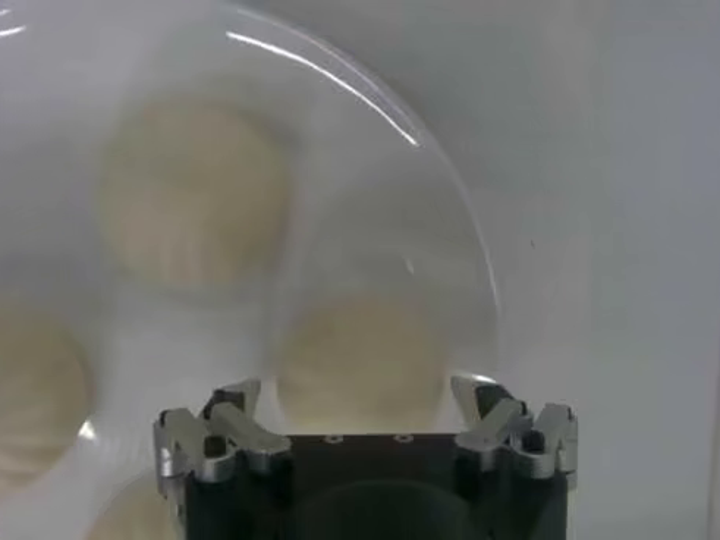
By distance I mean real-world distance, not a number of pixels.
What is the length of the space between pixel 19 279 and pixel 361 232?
0.155 metres

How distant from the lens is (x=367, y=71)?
0.786 ft

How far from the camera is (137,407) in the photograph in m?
0.218

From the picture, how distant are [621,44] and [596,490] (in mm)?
257

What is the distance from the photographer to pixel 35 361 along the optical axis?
204 mm

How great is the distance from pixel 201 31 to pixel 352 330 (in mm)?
152

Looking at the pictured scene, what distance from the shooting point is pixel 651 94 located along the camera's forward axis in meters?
0.286

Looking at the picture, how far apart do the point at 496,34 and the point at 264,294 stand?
181 millimetres

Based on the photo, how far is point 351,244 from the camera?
0.241 meters

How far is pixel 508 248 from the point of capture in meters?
0.266

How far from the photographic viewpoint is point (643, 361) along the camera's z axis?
295 millimetres

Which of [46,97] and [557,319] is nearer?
[46,97]

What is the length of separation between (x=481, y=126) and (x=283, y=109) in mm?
105

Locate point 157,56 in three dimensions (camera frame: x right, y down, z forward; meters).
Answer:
(-0.087, -0.092, 0.205)

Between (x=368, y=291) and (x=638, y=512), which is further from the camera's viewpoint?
(x=638, y=512)

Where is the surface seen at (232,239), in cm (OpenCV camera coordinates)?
(-6.0, -1.4, 22.4)

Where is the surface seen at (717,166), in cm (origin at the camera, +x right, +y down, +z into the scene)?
(21.5, -6.2, 30.1)

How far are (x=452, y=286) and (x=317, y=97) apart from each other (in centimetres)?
11.5

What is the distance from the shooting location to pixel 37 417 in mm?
205

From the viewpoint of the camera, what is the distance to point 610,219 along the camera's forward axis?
283mm

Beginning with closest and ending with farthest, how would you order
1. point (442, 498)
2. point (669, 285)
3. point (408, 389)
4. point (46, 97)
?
point (442, 498) → point (46, 97) → point (408, 389) → point (669, 285)

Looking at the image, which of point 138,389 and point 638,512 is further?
point 638,512

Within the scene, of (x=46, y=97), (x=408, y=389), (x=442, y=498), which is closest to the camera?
(x=442, y=498)
